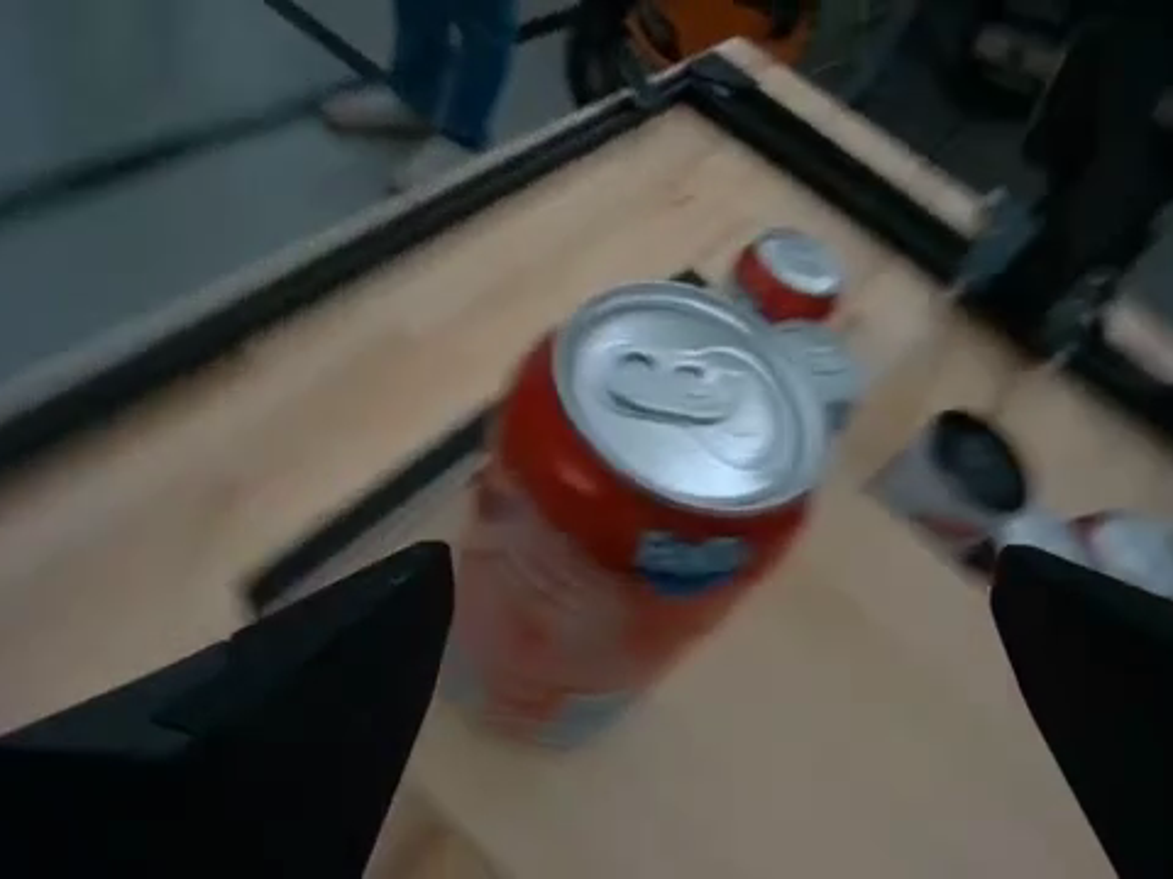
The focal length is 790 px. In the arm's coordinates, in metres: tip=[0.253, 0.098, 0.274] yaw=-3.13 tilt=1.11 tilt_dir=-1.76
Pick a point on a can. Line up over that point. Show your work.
Can: pixel (651, 472)
Spot straight below the gripper: (509, 841)
Gap right in the picture ≈ -0.009 m (measured parallel to the ground, though from here the point appears right of the landing spot)
Gap up in the picture ≈ 0.025 m
Picture right, in the arm's axes = (cos(yaw), sin(yaw)) = (cos(-3.13), sin(-3.13)) = (-1.000, -0.012)
Picture up, in the arm's axes = (-sin(yaw), cos(yaw)) = (0.012, -1.000)
Move = gap right × picture right + gap up × picture up = -0.009 × (-1.000, -0.012) + 0.025 × (0.012, -1.000) = (0.009, -0.025) m
New position = tip + move = (0.253, 0.098) + (0.009, -0.025) = (0.262, 0.073) m
Distance to move = √(0.009² + (-0.025)²) = 0.027 m
Lined up already (within 0.02 m)? 0.027 ≥ 0.02, so no
